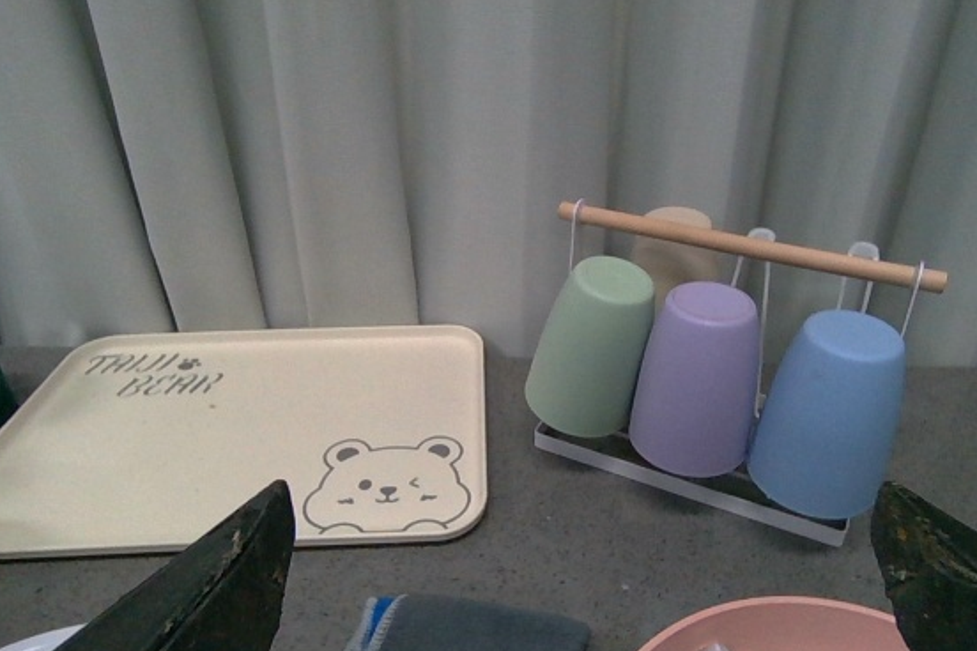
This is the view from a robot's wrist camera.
how far ahead along the gripper direction is the cup rack at <731, 492>
Measure in metres. 0.294
For the next grasp on the cup rack at <731, 492>, shift left or shift right? right
